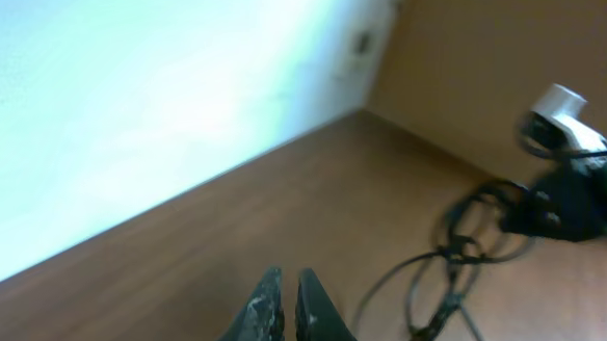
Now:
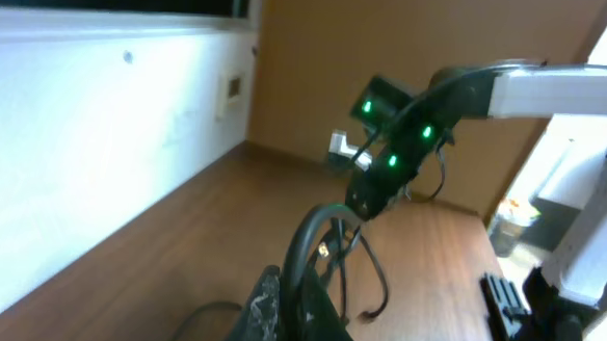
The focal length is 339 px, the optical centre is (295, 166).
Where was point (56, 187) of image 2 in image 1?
[152, 122]
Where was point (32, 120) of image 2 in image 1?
[134, 43]
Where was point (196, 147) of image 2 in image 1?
[306, 105]
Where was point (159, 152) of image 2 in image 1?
[265, 104]
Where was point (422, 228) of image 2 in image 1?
[568, 266]
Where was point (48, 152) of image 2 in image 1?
[147, 82]
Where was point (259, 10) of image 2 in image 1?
out of view
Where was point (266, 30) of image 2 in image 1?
out of view
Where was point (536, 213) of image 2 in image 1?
out of view
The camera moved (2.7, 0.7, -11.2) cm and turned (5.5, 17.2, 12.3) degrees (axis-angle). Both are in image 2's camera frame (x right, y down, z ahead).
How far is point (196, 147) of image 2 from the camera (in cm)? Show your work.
Match in image 1: (306, 105)
Lens distortion: small
Without the rotation = (306, 105) rotated by (-5.5, -17.2, -12.3) degrees = (193, 147)
Shift in x = 193 - 196 = -3 px, too small to triangulate
Estimated depth ≈ 88.2 cm
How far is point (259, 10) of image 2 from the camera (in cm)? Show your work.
Match in image 1: out of view, so can't triangulate
Estimated depth ≈ 103.7 cm
